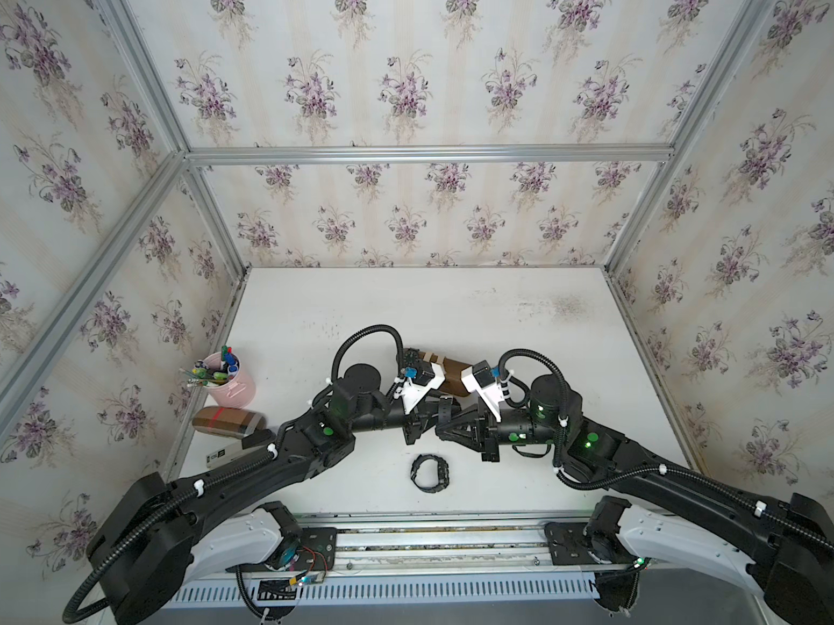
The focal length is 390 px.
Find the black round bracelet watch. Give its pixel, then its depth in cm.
(443, 480), 78.3 cm
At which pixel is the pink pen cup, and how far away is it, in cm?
(221, 373), 83.9 cm
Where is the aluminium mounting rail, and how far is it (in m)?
(497, 543), 0.754 m
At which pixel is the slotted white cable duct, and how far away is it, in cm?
(179, 589), 44.3 cm
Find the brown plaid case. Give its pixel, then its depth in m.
(226, 421), 0.866 m
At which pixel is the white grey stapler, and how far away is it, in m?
(219, 449), 0.842 m
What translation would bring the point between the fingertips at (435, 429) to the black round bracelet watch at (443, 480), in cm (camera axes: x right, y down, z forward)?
2.1, 14.2, 12.6
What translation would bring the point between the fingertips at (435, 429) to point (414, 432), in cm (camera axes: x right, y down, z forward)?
-3.6, -0.6, -3.2
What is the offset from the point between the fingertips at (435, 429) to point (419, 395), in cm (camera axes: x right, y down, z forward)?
-2.7, -6.5, -3.1
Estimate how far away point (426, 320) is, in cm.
109.1
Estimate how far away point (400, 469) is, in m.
0.834
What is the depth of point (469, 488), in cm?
81.2
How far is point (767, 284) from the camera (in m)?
0.757
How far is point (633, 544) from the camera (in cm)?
61.0
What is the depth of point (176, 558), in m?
0.402
